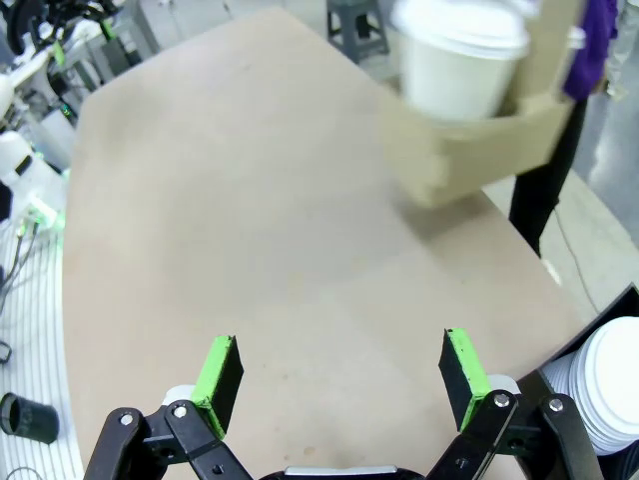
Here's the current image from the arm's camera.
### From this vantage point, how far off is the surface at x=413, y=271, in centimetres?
Approximately 38.8 cm.

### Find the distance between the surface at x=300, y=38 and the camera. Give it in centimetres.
About 70.7 cm from the camera.

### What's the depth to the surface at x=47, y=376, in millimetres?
The depth is 553 mm.

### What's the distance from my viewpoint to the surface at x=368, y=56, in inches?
About 88.8 in from the camera.

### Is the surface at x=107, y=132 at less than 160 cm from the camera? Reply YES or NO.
YES.

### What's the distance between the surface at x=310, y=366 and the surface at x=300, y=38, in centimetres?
That's roughly 67.5 cm.

